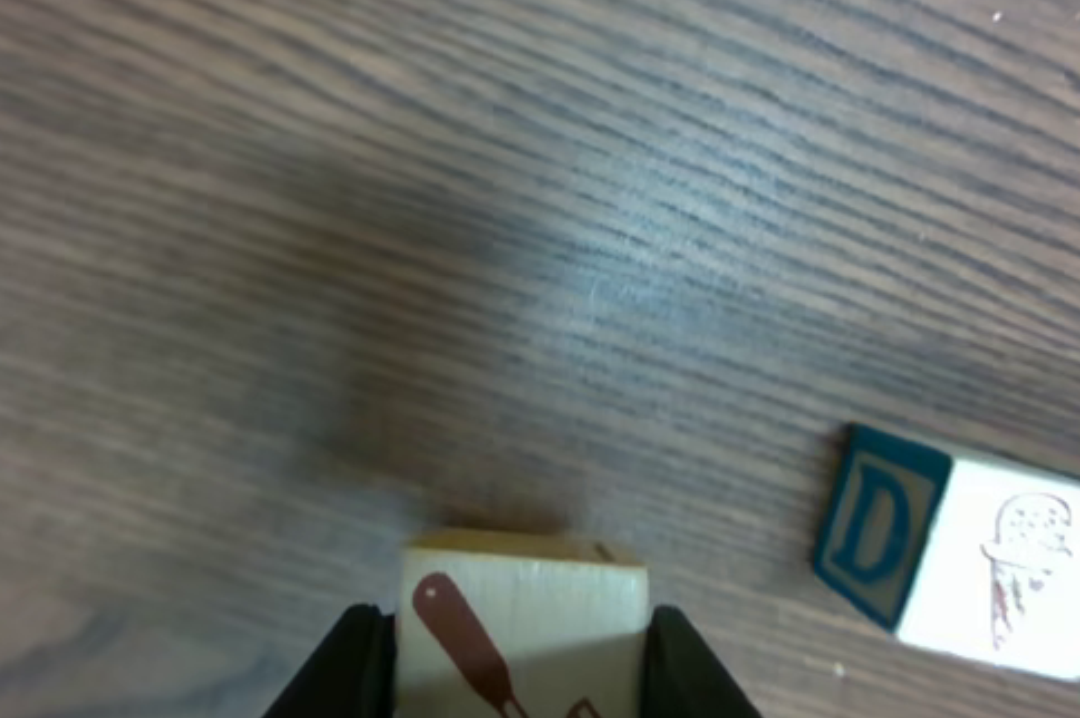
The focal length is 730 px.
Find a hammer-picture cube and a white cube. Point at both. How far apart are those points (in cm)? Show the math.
Hammer-picture cube: pixel (525, 614), depth ≈ 8.2 cm
White cube: pixel (971, 549), depth ≈ 10.6 cm
Gap in the image plane ≈ 6.7 cm
Depth gap = 10.6 − 8.2 = 2.4 cm
Total distance = √(gap in the image plane² + depth gap²) = √(6.7² + 2.4²) = 7.1 cm
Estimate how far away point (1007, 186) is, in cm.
12.9
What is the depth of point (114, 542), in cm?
13.2
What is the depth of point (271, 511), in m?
0.132
